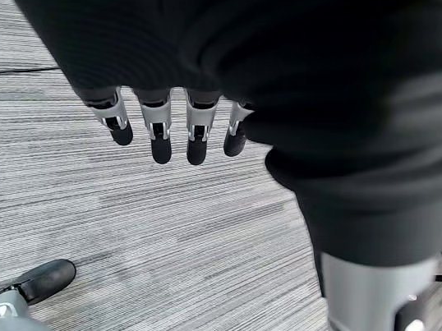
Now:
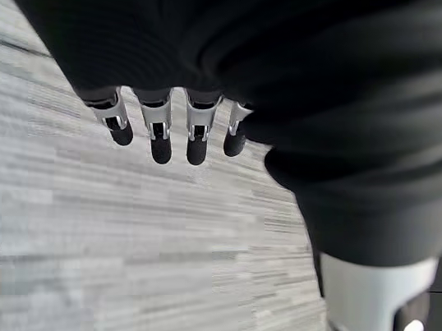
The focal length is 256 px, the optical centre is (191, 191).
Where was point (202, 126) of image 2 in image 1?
on the gripper
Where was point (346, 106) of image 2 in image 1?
on the gripper
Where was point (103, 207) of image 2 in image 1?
[144, 196]
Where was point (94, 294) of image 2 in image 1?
[160, 273]
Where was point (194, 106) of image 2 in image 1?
on the gripper
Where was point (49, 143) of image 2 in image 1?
[80, 153]
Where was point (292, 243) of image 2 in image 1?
hidden
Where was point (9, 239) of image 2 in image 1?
[76, 246]
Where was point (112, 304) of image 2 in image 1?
[178, 278]
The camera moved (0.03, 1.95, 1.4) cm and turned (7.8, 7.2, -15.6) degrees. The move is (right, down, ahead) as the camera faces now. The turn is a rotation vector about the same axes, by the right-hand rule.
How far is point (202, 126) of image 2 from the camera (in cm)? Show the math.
In image 1: it moves with the camera, so can't triangulate
Depth ~ 15.4 cm
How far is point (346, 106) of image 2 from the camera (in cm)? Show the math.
In image 1: it moves with the camera, so can't triangulate
Depth ~ 5.2 cm
